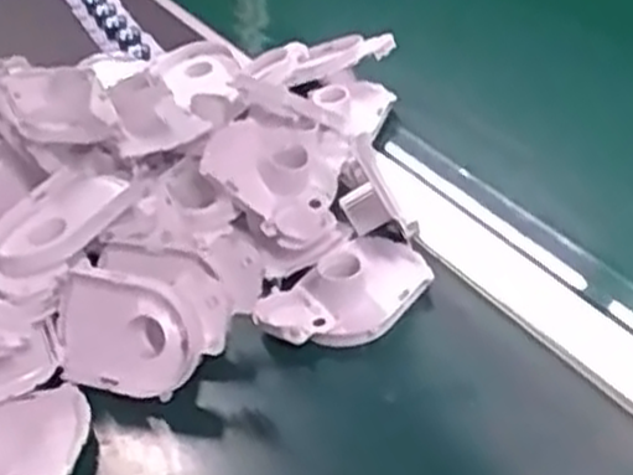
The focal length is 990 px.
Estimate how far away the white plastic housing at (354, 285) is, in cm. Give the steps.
Endpoints: (283, 340), (419, 253)
True size ≈ 9.4 cm
Size in pixels = √((419 - 283)² + (340 - 253)²) = 161 px
Distance from the camera = focal length × true size / size in pixels = 990 × 9.4 / 161 = 57.8 cm
